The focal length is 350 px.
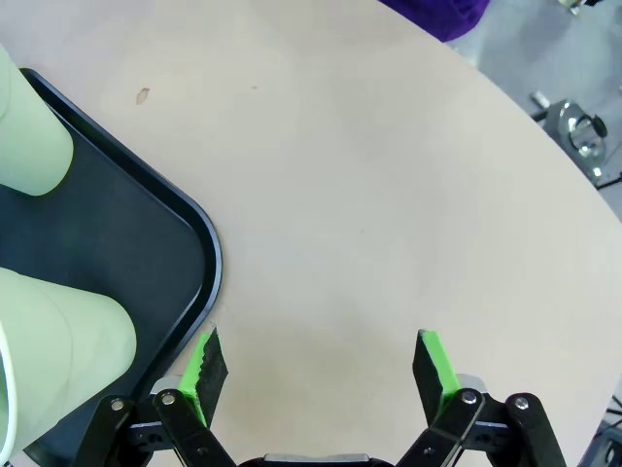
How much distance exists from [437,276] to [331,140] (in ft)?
0.45

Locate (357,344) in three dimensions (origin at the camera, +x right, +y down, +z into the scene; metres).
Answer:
(0.030, 0.075, 0.251)

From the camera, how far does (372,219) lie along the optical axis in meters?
0.27

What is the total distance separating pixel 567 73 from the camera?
4.907 feet

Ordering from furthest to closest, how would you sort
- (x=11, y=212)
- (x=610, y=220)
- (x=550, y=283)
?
(x=610, y=220), (x=550, y=283), (x=11, y=212)

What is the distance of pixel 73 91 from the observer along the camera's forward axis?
25.0cm

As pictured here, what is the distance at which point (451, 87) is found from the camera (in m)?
0.30

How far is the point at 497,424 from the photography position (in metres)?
0.08

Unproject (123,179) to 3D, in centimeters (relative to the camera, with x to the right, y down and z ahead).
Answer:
(-14.8, -4.9, 24.2)

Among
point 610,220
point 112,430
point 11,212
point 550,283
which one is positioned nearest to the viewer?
point 112,430

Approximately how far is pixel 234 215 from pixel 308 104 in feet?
0.36

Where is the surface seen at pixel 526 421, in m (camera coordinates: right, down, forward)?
(0.058, 0.049, 0.076)

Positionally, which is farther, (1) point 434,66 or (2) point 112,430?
(1) point 434,66

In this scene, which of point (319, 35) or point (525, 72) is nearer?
point (319, 35)

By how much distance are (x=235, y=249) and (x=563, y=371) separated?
0.33m

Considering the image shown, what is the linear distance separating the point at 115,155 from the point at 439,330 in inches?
11.41

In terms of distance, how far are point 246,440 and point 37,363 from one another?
176 millimetres

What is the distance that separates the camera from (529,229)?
28.8 cm

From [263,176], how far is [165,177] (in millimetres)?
76

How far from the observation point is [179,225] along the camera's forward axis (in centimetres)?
24.3

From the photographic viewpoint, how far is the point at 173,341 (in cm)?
22.8

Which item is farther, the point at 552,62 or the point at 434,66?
the point at 552,62

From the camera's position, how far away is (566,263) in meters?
0.29
